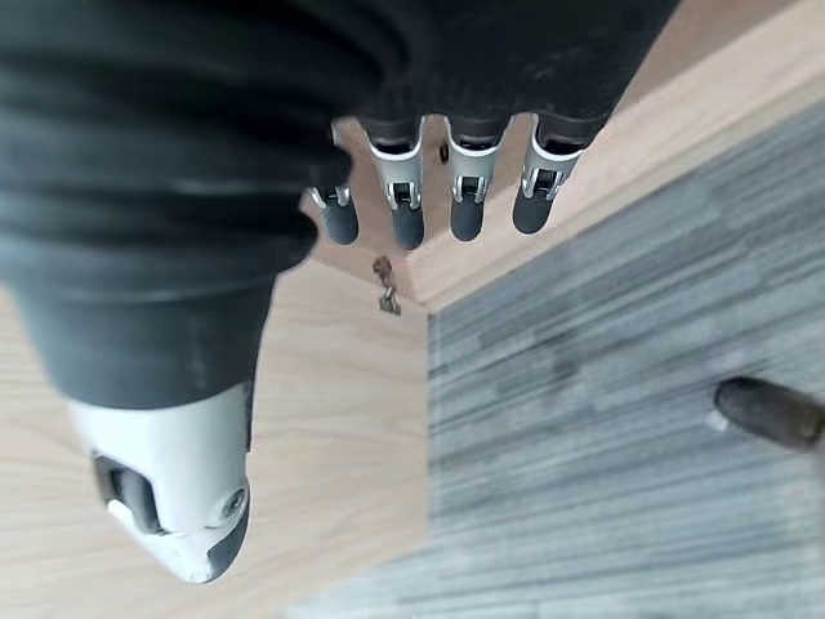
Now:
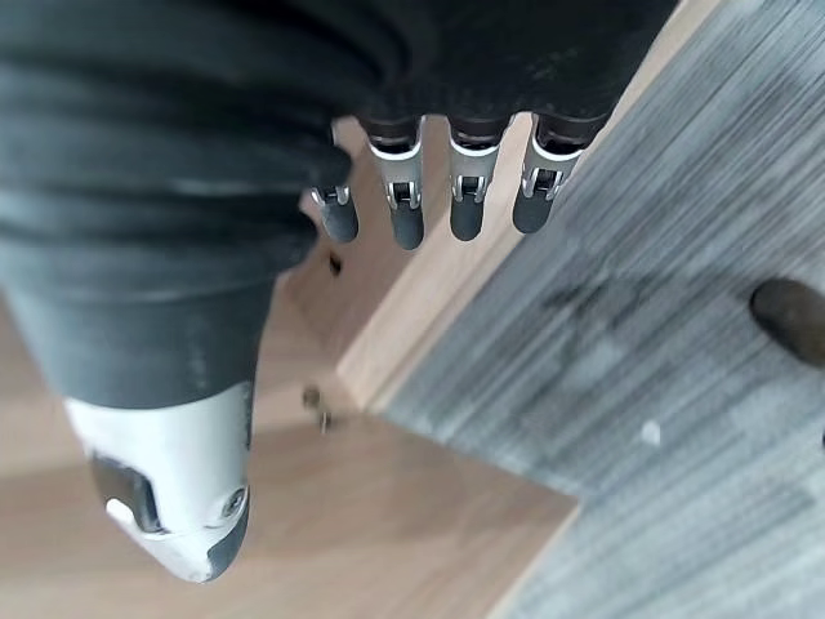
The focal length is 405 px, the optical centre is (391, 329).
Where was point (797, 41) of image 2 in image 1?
out of view
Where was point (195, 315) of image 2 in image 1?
on the gripper
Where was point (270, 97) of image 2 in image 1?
on the gripper
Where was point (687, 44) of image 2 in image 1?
out of view
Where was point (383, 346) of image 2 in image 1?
[467, 270]
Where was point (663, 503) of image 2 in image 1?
[711, 516]
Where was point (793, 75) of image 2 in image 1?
out of view
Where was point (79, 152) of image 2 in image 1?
on the gripper
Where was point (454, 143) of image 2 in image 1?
on the gripper
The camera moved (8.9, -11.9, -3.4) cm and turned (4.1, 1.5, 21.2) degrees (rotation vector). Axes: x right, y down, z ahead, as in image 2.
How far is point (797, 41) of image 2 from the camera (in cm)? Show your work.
In image 1: out of view, so can't triangulate
Depth by eye ≈ 45.3 cm
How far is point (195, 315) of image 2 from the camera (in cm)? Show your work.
In image 1: it moves with the camera, so can't triangulate
Depth by eye ≈ 5.5 cm
